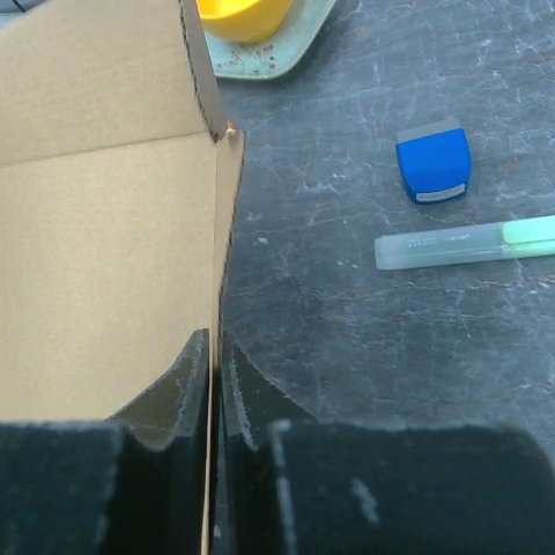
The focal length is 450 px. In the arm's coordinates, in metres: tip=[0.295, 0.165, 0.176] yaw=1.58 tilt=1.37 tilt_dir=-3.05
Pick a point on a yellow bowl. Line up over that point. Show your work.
Yellow bowl: at (231, 20)
Spot straight below the gripper: (323, 423)
Error right in the picture ≈ -0.025 m
Error up in the picture ≈ 0.322 m
Picture right, in the arm's axes = (cos(yaw), sin(yaw)) = (cos(1.58), sin(1.58)) = (-0.009, 1.000)
Picture up, in the arm's axes = (-sin(yaw), cos(yaw)) = (-1.000, -0.009)
Move = error right × picture right + error up × picture up = -0.025 × (-0.009, 1.000) + 0.322 × (-1.000, -0.009) = (-0.322, -0.028) m
New position = tip + move = (0.295, 0.165) + (-0.322, -0.028) = (-0.027, 0.137) m
Length of the move = √((-0.322)² + (-0.028)²) = 0.323 m
Lined up before the move (within 0.02 m)? 0.323 ≥ 0.02, so no
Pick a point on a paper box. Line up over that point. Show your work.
Paper box: at (52, 170)
Spot straight below the gripper: (323, 423)
Error right in the picture ≈ -0.096 m
Error up in the picture ≈ 0.111 m
Picture right, in the arm's axes = (cos(yaw), sin(yaw)) = (cos(1.58), sin(1.58)) = (-0.009, 1.000)
Picture up, in the arm's axes = (-sin(yaw), cos(yaw)) = (-1.000, -0.009)
Move = error right × picture right + error up × picture up = -0.096 × (-0.009, 1.000) + 0.111 × (-1.000, -0.009) = (-0.110, -0.097) m
New position = tip + move = (0.295, 0.165) + (-0.110, -0.097) = (0.185, 0.068) m
Length of the move = √((-0.110)² + (-0.097)²) = 0.147 m
Lined up before the move (within 0.02 m)? 0.147 ≥ 0.02, so no
